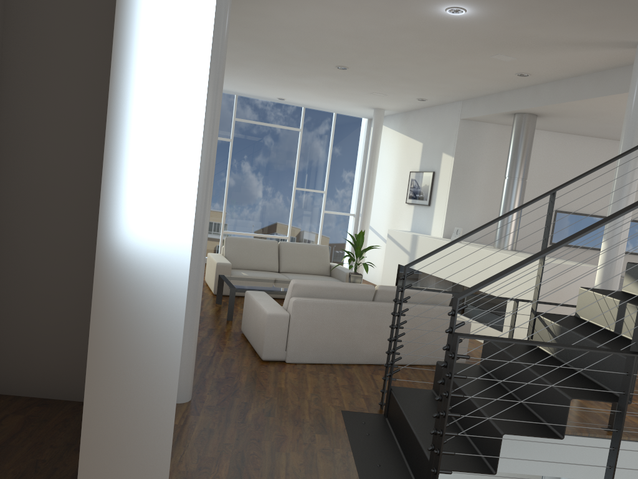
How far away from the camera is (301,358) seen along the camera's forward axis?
3.77 meters

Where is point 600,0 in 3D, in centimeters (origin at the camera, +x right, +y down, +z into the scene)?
(156, -140, 305)

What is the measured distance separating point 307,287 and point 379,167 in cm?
462

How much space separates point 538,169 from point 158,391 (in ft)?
20.6

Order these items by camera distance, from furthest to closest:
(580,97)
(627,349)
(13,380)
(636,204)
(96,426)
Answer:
1. (580,97)
2. (13,380)
3. (627,349)
4. (636,204)
5. (96,426)

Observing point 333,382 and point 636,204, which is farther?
point 333,382

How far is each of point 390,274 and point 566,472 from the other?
12.6 ft

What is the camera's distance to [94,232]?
265 cm

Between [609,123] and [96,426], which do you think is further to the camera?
[609,123]

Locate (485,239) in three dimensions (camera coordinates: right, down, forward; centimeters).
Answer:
(193, -17, 641)

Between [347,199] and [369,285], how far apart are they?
15.6 ft

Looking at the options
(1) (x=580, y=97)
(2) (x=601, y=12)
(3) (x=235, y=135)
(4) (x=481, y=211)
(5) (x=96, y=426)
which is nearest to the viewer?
(5) (x=96, y=426)

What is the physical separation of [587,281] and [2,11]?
14.6 feet

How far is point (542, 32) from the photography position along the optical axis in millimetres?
3682

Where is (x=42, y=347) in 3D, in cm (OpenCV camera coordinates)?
(-135, 45, 269)

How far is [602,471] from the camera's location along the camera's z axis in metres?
3.18

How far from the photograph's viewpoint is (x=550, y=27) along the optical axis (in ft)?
11.7

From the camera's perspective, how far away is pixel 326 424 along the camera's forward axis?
283cm

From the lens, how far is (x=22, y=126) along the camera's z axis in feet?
8.44

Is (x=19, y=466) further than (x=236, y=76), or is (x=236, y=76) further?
(x=236, y=76)

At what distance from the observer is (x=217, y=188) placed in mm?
7877

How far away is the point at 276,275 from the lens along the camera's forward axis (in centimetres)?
599

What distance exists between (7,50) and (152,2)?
2.20 metres
